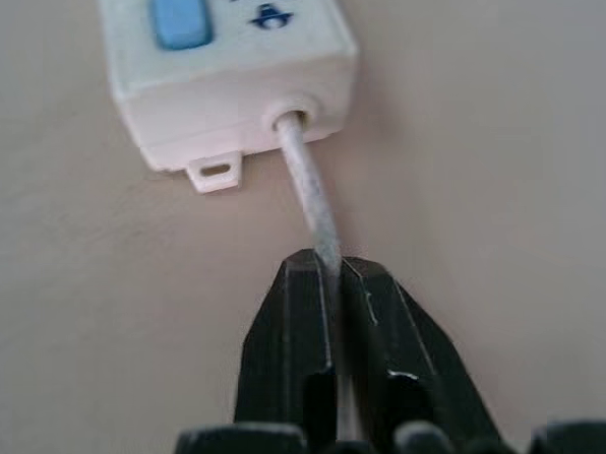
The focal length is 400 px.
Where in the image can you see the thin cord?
[309,184]

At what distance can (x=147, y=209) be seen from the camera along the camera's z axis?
118 mm

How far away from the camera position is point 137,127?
0.102m

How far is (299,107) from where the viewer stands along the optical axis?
111 millimetres

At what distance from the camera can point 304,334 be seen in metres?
0.065

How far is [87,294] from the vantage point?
4.22 inches

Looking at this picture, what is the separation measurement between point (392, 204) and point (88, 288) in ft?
0.291

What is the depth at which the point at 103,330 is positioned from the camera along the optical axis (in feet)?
0.338

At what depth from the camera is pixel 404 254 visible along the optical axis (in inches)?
4.46

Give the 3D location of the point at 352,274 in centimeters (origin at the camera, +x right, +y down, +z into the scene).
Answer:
(1.0, 1.0, 8.1)

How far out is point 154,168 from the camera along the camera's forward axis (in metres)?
0.114

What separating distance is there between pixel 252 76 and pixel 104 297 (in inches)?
2.77

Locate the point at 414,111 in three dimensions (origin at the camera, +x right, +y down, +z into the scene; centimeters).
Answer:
(3.7, -3.8, 13.3)

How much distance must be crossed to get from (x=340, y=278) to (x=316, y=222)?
14mm
